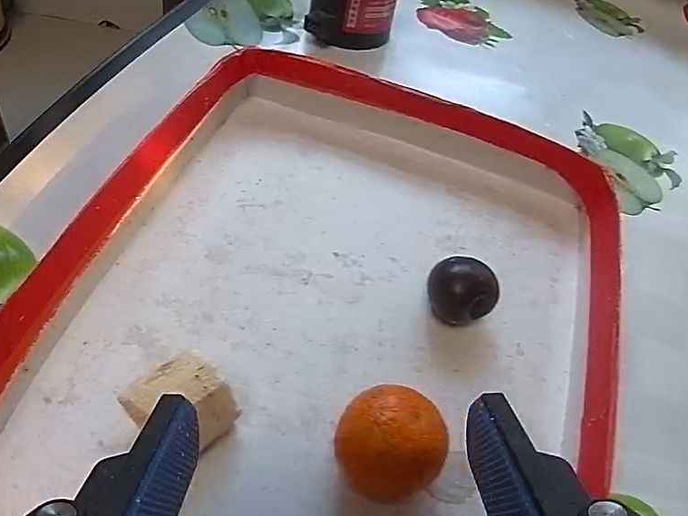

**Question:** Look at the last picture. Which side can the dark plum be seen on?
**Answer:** right

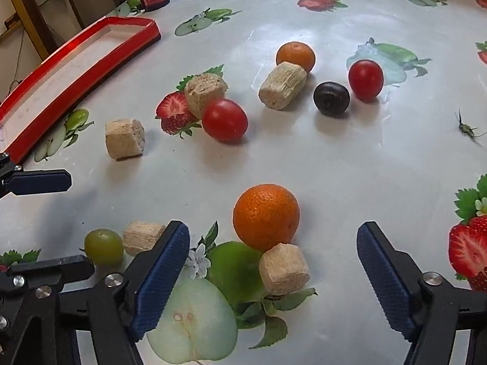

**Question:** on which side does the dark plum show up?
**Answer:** right

